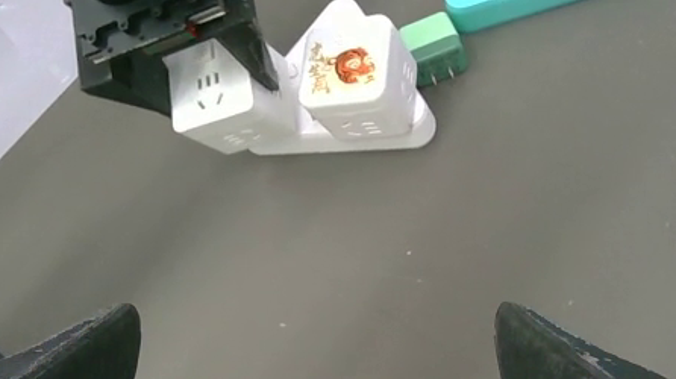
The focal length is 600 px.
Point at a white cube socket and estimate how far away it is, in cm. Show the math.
Pixel: (356, 90)
Opposite edges: (354, 18), (360, 139)
Size in the image = sqrt((360 - 354)^2 + (139 - 18)^2) = 121 px
True size: about 7.4 cm
Depth = focal length * true size / size in the image = 600 * 7.4 / 121 = 36.7 cm
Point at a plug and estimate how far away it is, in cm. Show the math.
Pixel: (431, 40)
Opposite edges: (425, 19), (445, 79)
Size in the image = sqrt((445 - 425)^2 + (79 - 19)^2) = 63 px
True size: about 4.8 cm
Depth = focal length * true size / size in the image = 600 * 4.8 / 63 = 45.7 cm
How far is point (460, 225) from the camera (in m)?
0.375
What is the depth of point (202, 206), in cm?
46.6
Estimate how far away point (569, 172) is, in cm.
36.8
